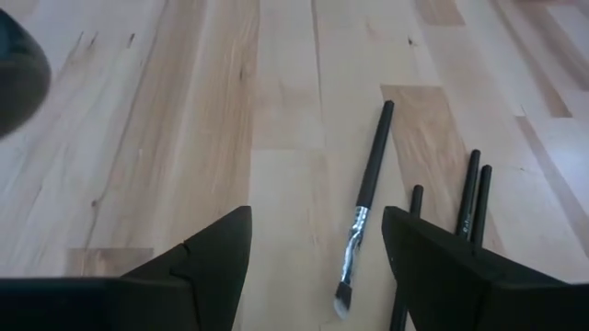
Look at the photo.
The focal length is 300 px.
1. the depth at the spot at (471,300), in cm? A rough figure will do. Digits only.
6
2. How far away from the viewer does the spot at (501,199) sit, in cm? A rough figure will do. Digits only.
17
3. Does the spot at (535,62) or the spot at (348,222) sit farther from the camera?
spot at (535,62)
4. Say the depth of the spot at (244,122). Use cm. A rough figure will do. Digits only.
19
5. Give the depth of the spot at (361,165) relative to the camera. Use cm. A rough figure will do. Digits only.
18
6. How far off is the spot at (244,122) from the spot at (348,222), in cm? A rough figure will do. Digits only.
9
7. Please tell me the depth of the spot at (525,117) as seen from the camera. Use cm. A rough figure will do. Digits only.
20
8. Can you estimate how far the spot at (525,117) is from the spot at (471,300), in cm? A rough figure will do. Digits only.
20
